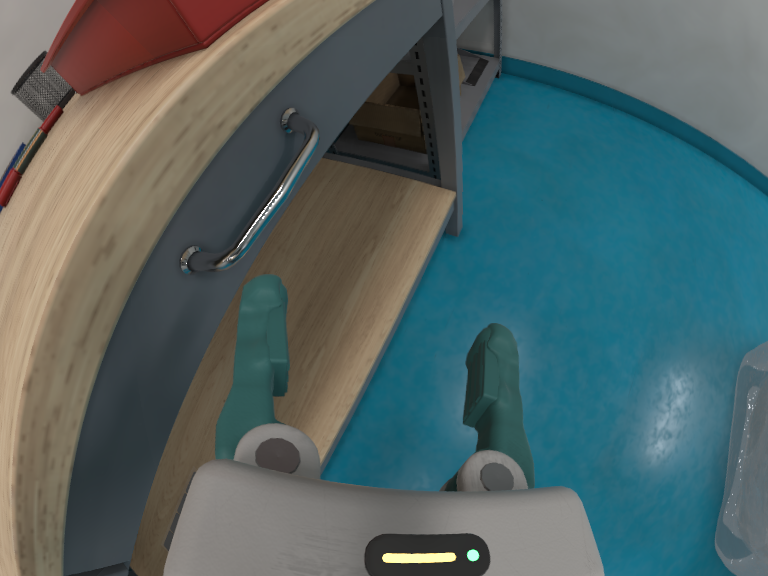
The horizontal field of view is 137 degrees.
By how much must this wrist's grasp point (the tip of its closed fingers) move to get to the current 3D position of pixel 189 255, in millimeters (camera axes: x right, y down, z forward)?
(-127, -35, 61)

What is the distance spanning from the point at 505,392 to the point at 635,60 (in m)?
1.570

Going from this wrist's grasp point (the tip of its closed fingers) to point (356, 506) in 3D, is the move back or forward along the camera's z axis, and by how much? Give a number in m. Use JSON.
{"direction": "back", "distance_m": 0.083}

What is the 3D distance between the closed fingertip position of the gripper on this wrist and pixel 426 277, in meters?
0.874

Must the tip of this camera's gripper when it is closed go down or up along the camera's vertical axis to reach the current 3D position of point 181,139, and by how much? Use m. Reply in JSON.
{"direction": "up", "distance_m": 0.074}

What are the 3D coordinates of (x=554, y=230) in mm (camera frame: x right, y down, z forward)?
(561, -189, 946)

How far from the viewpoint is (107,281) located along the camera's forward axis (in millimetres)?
94

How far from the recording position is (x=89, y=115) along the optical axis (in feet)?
0.451

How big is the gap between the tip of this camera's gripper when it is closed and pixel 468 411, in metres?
0.046

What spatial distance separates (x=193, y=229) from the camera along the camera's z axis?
18.4cm

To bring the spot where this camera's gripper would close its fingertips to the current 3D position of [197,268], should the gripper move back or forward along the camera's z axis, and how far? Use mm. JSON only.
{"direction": "forward", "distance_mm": 62}

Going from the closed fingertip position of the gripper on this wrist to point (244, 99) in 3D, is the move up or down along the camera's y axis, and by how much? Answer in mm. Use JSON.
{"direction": "up", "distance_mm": 100}

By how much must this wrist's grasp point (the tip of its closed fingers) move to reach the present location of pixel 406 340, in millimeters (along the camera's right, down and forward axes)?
(66, 140, 809)

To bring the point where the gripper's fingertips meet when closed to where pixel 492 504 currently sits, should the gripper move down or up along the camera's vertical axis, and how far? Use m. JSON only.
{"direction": "down", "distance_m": 0.023}

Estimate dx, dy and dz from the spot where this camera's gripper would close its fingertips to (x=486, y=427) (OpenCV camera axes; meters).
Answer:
(0.031, 0.029, -0.035)

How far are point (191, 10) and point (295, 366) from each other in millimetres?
710

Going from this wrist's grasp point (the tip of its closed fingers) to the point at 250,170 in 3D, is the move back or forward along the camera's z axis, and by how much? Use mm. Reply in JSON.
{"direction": "forward", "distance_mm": 86}

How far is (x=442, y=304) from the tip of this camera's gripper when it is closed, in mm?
842

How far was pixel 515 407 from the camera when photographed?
0.089 metres

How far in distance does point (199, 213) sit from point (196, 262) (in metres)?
0.033
